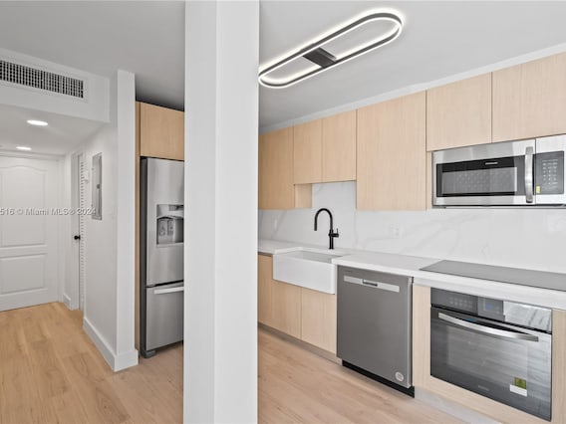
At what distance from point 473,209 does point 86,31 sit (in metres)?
2.91

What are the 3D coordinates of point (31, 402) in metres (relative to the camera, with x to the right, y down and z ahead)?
(-1.71, 1.30, 2.17)

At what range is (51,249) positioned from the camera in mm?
4411

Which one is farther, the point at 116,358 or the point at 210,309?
the point at 116,358

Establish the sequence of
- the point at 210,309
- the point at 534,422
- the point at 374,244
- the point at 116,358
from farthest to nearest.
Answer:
the point at 374,244 → the point at 116,358 → the point at 534,422 → the point at 210,309

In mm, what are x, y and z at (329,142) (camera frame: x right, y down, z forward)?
(452, -673, 3049)

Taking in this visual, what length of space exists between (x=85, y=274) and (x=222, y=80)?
3090 millimetres

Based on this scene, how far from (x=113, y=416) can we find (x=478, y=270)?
102 inches

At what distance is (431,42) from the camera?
1975 mm

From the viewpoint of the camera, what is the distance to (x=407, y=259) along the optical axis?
2607mm

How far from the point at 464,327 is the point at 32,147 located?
4.83m

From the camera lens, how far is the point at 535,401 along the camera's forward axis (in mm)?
1688

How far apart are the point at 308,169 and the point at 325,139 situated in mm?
354

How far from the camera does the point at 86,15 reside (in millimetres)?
1766

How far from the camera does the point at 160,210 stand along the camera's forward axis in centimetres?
284

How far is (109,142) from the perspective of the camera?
9.03ft

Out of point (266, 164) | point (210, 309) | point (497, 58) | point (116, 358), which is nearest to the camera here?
point (210, 309)

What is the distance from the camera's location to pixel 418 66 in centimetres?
229

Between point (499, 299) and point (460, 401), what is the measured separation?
72 centimetres

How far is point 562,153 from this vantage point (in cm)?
185

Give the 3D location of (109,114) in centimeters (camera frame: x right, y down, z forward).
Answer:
(-148, -83, 270)

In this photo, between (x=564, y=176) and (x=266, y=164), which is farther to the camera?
(x=266, y=164)

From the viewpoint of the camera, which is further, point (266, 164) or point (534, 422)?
point (266, 164)
